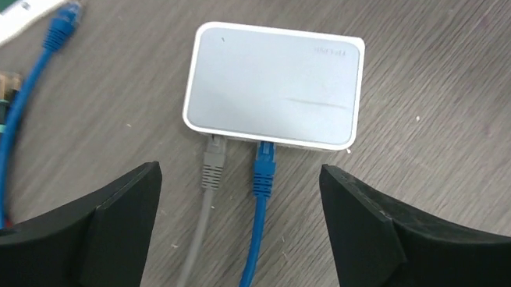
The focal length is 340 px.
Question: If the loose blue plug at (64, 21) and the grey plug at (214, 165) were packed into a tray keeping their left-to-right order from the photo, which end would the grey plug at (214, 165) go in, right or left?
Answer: right

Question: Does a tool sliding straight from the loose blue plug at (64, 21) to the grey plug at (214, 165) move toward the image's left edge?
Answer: no

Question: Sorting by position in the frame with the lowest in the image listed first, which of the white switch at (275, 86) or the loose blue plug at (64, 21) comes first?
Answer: the white switch

